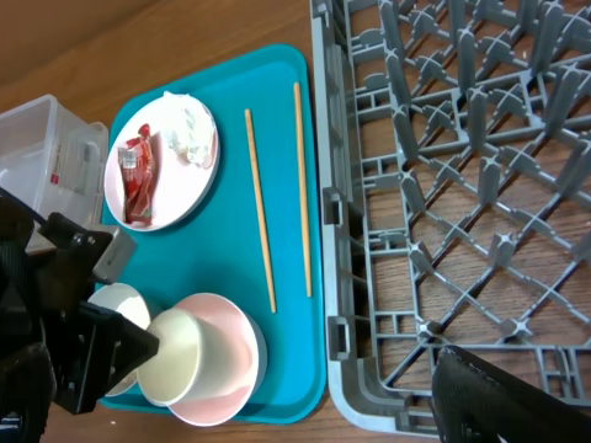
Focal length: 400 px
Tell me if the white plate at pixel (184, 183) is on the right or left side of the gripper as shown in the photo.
Left.
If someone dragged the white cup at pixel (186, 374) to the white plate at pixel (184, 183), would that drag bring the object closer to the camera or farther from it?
Farther.
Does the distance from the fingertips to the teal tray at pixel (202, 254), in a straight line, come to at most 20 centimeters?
Nope.
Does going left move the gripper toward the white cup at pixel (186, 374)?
Yep.
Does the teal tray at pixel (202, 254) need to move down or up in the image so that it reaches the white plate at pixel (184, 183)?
Up.
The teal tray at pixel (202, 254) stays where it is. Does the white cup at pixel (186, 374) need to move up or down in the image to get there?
Up.
